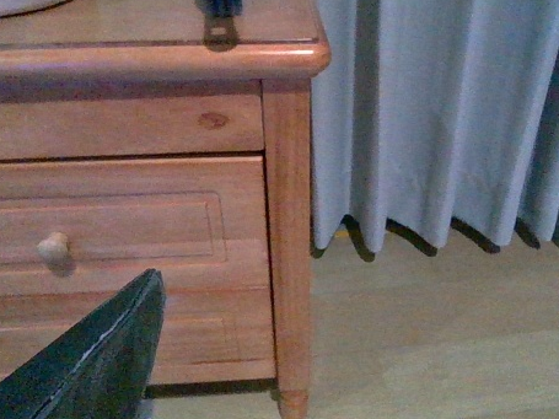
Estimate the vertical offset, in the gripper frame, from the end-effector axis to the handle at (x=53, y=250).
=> 19.1 cm down
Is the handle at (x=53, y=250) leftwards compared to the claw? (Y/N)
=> Y
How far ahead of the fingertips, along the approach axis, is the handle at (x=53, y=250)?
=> 25.2 cm
